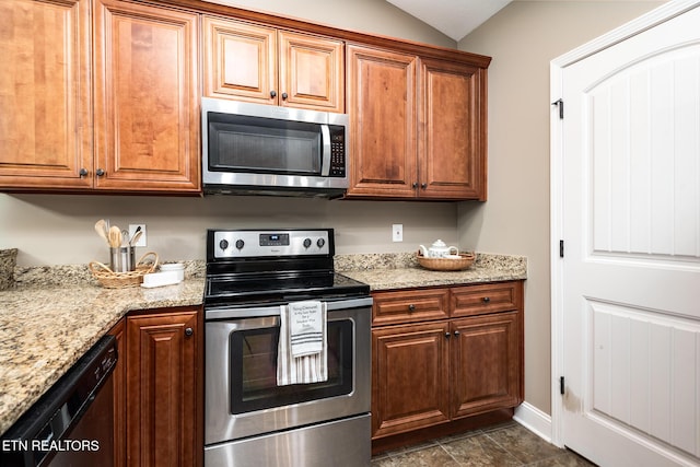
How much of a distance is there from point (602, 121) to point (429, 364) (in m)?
1.50

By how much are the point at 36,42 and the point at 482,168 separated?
96.9 inches

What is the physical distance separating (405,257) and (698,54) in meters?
1.75

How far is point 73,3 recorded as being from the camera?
1.59m

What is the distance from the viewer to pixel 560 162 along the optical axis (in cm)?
192

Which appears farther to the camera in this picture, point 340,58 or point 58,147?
point 340,58

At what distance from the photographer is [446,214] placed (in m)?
2.71

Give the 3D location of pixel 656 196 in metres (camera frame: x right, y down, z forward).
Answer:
(1.31, -0.16, 1.51)

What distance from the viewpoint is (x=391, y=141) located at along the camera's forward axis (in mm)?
2141

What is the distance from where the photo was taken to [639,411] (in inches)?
62.6

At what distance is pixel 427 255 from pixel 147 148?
1691mm

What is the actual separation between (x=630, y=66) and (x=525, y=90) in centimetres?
58

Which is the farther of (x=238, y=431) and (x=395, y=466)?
(x=395, y=466)

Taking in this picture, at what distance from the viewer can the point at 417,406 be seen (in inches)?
74.7

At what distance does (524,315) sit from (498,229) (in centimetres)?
57

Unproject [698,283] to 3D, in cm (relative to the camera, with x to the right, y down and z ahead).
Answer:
(137, 20, 138)

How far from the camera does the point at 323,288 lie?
167cm

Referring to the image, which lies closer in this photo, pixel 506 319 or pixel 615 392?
pixel 615 392

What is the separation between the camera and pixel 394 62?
7.02 feet

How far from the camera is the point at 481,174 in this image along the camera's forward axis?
2.39 meters

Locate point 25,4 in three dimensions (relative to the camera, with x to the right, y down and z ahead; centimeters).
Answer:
(-141, -99, 153)
